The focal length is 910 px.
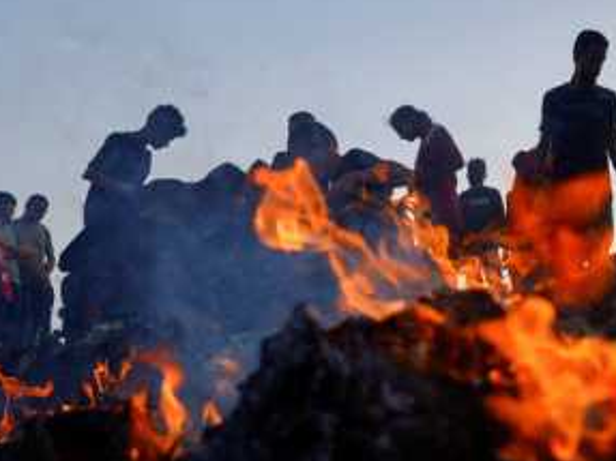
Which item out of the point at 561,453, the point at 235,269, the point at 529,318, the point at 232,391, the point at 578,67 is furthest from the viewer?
the point at 235,269

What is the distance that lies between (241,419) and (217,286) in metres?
7.43

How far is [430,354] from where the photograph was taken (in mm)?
5168

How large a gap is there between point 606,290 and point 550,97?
1866 millimetres

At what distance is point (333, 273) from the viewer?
11.5m

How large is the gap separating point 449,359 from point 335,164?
6.63 meters

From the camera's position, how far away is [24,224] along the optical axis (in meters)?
13.5

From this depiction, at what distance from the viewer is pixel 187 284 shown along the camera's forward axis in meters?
12.7

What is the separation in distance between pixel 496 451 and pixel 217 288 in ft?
27.8

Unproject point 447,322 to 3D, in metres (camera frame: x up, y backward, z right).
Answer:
(-0.54, -5.26, 0.82)

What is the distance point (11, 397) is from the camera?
1247 cm

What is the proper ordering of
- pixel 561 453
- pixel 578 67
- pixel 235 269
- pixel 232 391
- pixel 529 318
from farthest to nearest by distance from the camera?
pixel 235 269 → pixel 232 391 → pixel 578 67 → pixel 529 318 → pixel 561 453

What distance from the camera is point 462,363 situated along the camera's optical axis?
16.6 feet

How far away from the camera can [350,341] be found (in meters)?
5.30

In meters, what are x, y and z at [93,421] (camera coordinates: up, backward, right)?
(-1.21, -5.98, -1.35)

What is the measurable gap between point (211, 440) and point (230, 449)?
1.17 feet

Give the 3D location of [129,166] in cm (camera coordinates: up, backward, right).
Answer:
(85, -1218, -232)

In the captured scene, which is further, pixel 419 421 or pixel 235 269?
pixel 235 269

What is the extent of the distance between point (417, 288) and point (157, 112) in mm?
4726

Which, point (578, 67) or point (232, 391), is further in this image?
point (232, 391)

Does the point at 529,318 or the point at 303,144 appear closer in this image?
the point at 529,318

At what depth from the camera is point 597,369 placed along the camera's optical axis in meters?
4.60

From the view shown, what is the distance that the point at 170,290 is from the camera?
41.1ft
